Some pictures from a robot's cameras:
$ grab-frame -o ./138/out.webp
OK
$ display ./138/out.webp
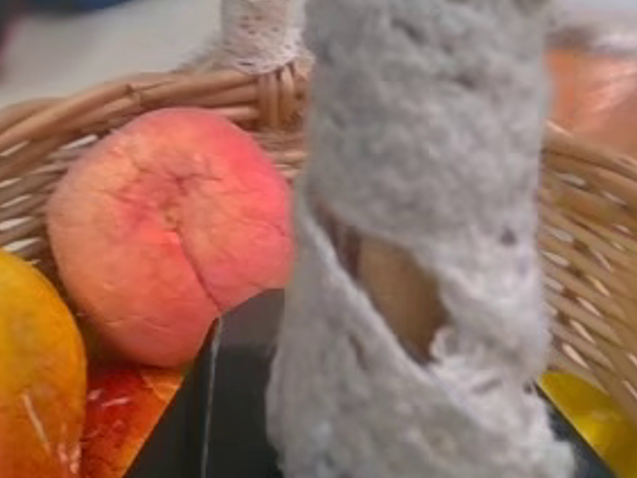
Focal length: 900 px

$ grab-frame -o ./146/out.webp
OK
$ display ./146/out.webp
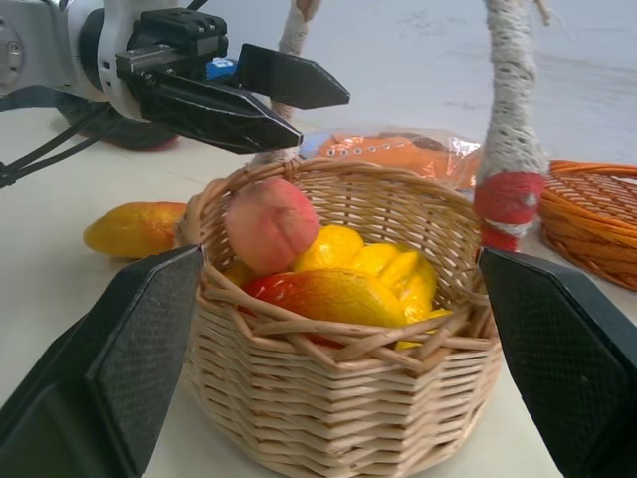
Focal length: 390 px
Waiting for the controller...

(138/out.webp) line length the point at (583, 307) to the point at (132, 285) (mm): 123
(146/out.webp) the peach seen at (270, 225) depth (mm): 255
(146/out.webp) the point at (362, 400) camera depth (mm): 156
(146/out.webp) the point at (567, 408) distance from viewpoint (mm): 66
